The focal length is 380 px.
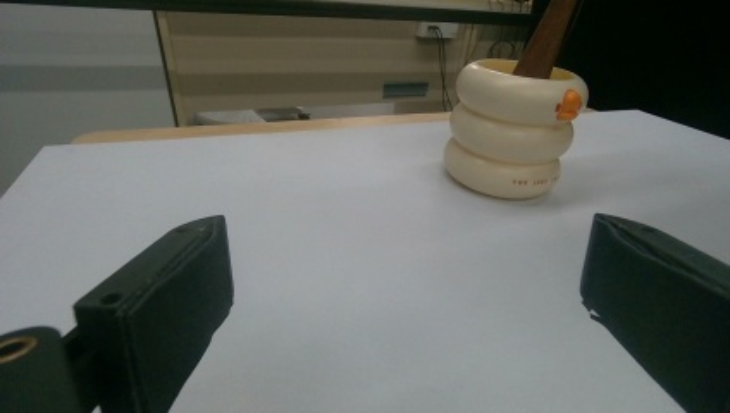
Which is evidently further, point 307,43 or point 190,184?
point 307,43

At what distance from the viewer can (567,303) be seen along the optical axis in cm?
21.6

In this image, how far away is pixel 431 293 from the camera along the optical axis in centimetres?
21.6

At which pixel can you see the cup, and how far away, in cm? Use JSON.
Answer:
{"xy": [515, 129], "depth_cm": 28.7}

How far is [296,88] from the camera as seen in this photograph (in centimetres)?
143.4

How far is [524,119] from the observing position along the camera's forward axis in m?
0.280

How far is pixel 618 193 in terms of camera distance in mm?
345

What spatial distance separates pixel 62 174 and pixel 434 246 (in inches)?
11.95

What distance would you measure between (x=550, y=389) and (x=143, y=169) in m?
0.335

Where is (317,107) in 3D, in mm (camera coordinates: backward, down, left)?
(-1500, -398, 193)

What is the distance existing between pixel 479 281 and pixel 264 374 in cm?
13.3

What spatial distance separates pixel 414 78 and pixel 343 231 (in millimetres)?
1450

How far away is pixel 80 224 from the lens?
249 mm

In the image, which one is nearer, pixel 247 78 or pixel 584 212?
pixel 584 212

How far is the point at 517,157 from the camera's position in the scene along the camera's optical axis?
29.5 centimetres

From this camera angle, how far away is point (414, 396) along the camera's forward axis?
0.529ft

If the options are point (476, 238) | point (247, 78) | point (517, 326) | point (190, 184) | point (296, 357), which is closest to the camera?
point (296, 357)

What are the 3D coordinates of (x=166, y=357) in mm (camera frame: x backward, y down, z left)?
(-64, 26, 34)
